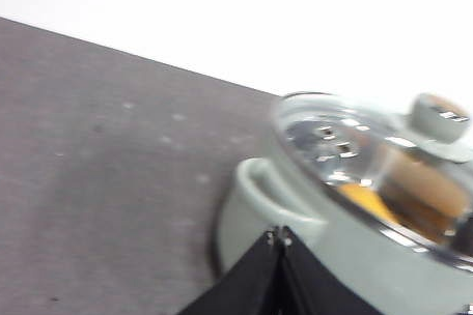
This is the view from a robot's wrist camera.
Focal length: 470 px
Q1. How far does the hand have to reach forward to get level with the steamer at (354, 251) in cm? Answer in a sentence.
A1. The forward distance from the fingertips along the approach axis to the steamer at (354, 251) is 12.7 cm.

Q2. How far must the arm move sideways so the gripper is aligned with the steamer at (354, 251) in cm? Answer in a sentence.
A2. To line the gripper up with the steamer at (354, 251), it needs to move 4.5 cm right.

Q3. To point directly at the steamer at (354, 251), which way does the arm need to shift in the wrist camera view, upward or downward? Answer in a sentence.
A3. Going by the hand-eye camera, the hand must shift toward the steamer at (354, 251) down.

